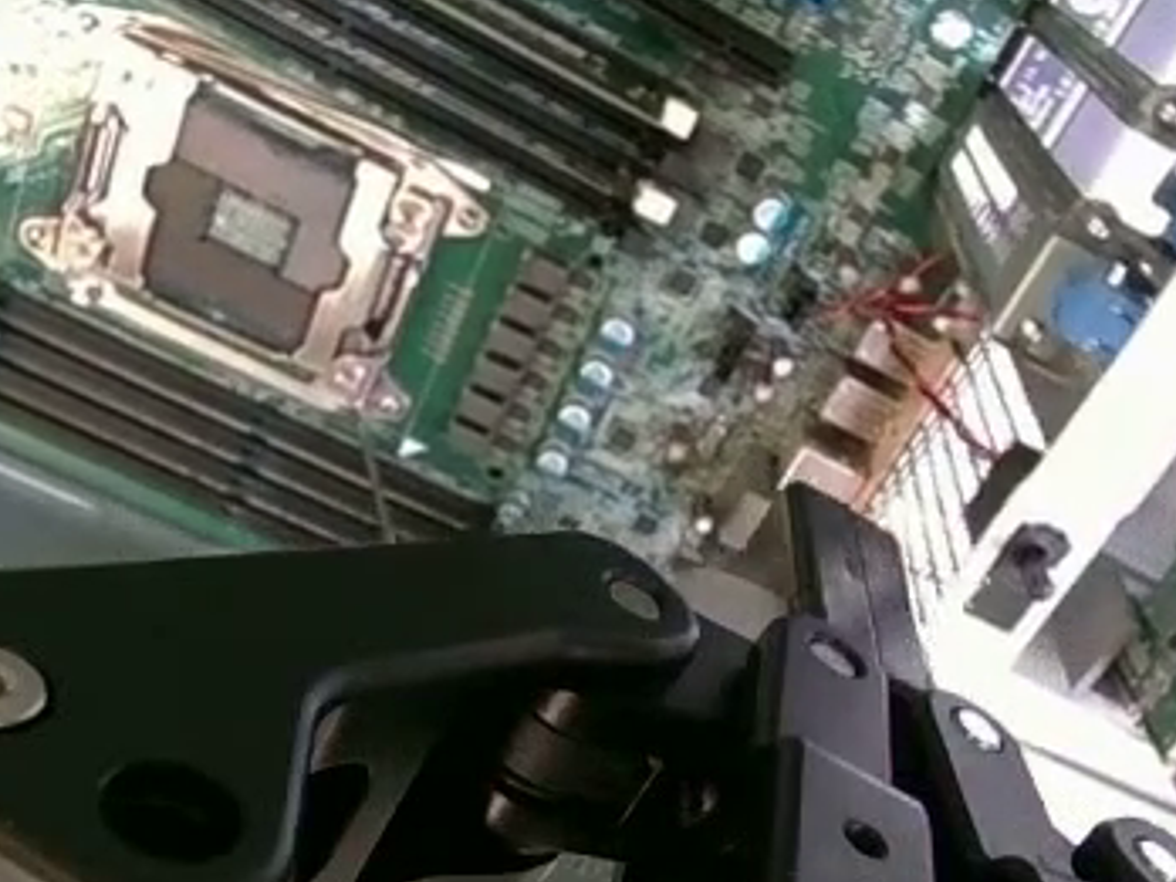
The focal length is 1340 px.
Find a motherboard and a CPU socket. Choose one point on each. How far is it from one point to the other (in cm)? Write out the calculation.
Motherboard: pixel (305, 170), depth ≈ 32.0 cm
CPU socket: pixel (245, 221), depth ≈ 32.8 cm
Offset in the image plane ≈ 2.0 cm
Depth offset = 32.8 − 32.0 = 0.8 cm
Straight-line distance = √(offset in the image plane² + depth offset²) = √(2.0² + 0.8²) = 2.2 cm
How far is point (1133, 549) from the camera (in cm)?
39.4
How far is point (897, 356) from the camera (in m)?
0.330
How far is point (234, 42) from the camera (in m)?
0.305
